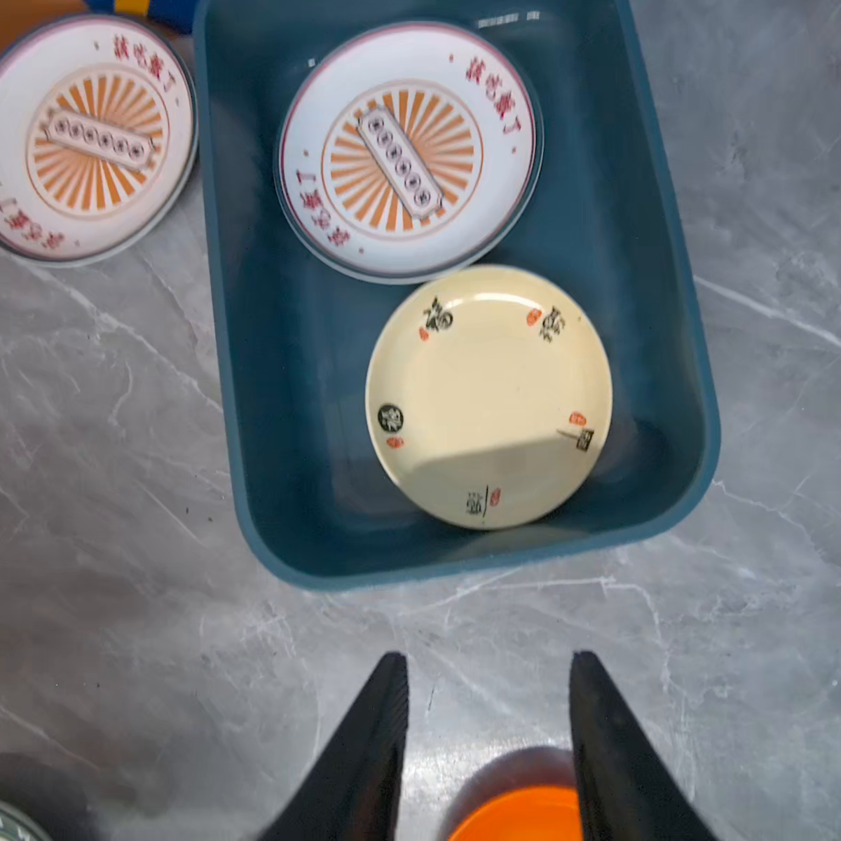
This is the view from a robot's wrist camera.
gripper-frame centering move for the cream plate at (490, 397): Right by 0.5 cm; down by 4.3 cm.
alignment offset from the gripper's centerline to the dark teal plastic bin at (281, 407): Left by 12.1 cm; down by 4.1 cm.
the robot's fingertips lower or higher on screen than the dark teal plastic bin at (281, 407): Lower.
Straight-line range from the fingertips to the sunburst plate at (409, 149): 30.9 cm.
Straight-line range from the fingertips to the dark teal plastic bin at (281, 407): 23.2 cm.
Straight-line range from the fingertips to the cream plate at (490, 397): 21.5 cm.
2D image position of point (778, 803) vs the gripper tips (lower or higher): Lower.
